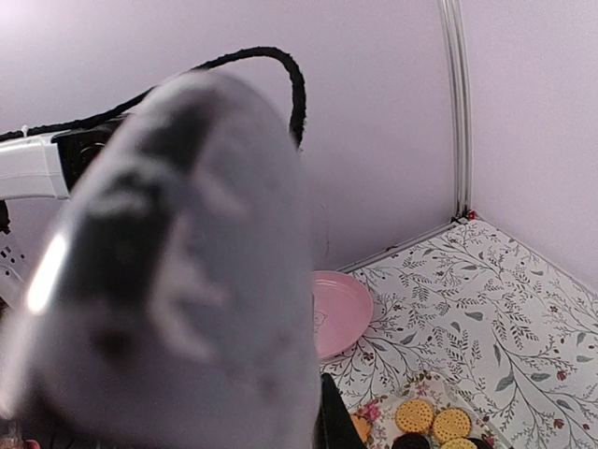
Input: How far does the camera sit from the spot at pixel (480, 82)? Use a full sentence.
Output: Looking through the camera, the spot at pixel (480, 82) is about 52.6 cm away.
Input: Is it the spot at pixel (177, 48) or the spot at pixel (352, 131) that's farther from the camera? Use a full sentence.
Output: Of the two, the spot at pixel (177, 48) and the spot at pixel (352, 131), the farther is the spot at pixel (352, 131).
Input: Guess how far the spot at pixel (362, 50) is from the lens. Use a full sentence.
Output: Measured from the camera, the spot at pixel (362, 50) is 50.3 cm away.
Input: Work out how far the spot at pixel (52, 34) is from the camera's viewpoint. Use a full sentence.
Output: The spot at pixel (52, 34) appears at a camera distance of 33.7 cm.
